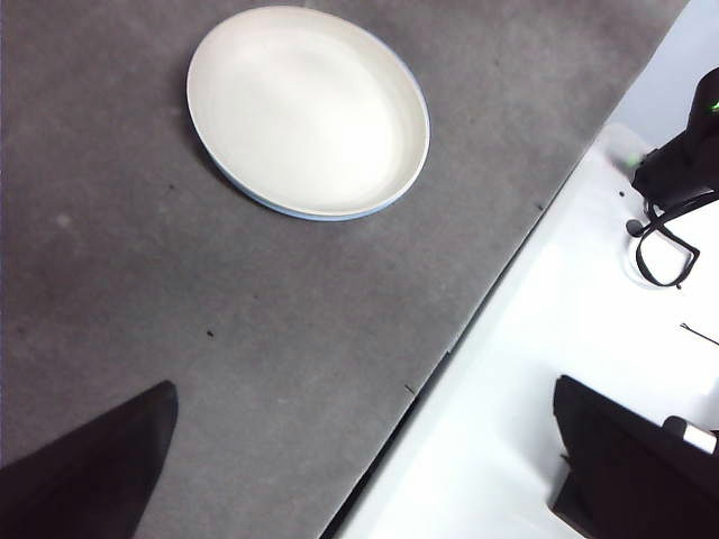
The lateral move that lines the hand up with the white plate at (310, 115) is 2.1 inches to the left.
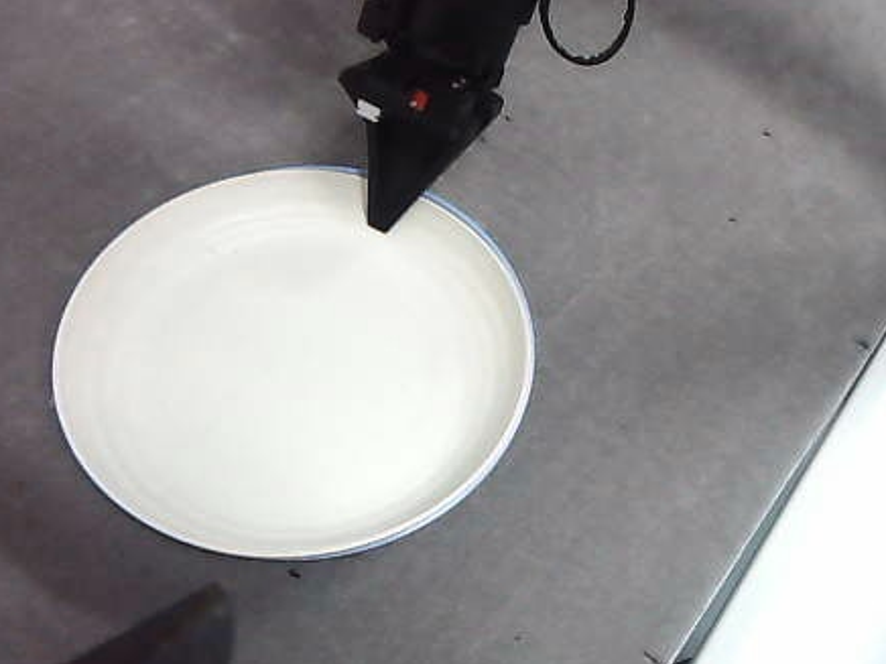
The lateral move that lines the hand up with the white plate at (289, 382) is 5.4 inches to the left.
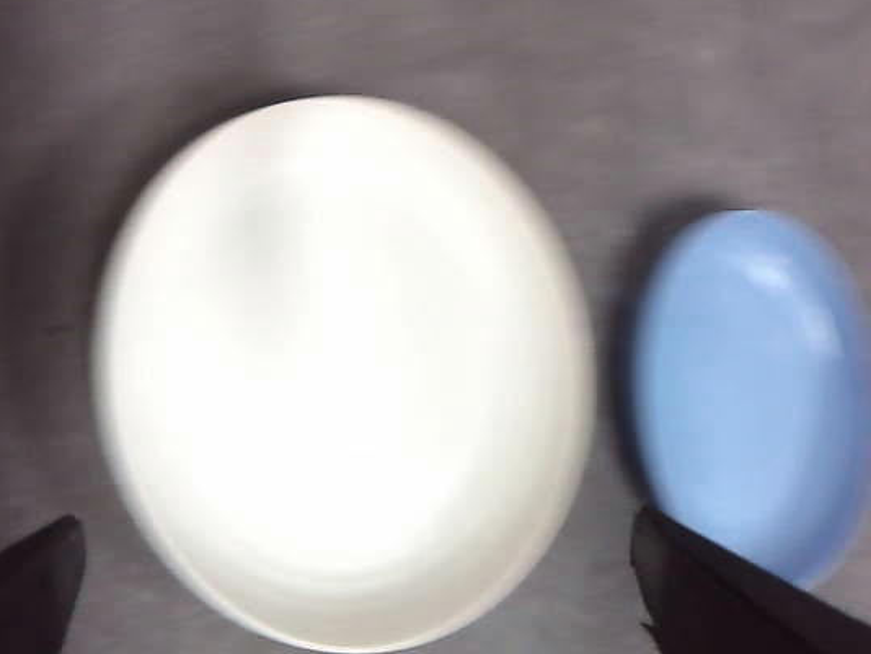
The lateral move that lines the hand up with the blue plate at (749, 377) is 8.3 inches to the right.
